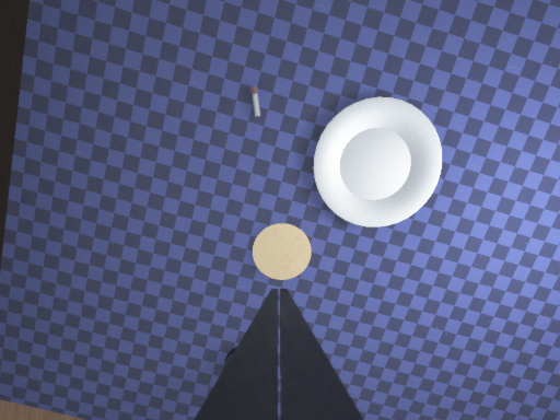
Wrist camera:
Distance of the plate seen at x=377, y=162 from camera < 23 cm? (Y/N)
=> N.
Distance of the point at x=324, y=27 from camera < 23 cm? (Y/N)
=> N.
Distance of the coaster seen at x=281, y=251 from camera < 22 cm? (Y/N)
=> N.
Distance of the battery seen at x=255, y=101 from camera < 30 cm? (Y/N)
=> N.
